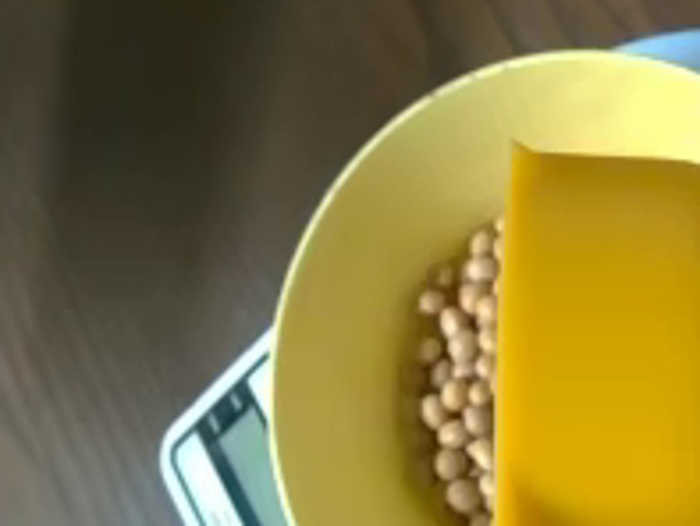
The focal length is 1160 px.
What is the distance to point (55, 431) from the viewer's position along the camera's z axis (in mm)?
378

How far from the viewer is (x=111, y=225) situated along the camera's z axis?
1.231 feet

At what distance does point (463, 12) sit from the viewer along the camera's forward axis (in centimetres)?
31.5

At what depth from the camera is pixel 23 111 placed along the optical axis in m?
0.405

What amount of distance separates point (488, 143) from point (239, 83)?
0.467 ft

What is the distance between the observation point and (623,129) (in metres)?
0.220

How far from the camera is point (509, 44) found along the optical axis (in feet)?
1.002

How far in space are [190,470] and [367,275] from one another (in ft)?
0.372

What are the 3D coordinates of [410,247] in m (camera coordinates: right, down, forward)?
(0.013, -0.003, 0.242)

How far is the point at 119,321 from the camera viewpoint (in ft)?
1.208

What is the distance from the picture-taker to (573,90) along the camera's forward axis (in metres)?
0.213

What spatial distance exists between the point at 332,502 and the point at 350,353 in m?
0.031

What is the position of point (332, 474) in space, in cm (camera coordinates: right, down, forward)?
(-0.3, 4.2, 23.0)

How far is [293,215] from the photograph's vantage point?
33.7cm

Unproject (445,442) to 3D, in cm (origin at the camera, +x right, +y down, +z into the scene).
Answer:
(2.0, 3.7, 23.8)
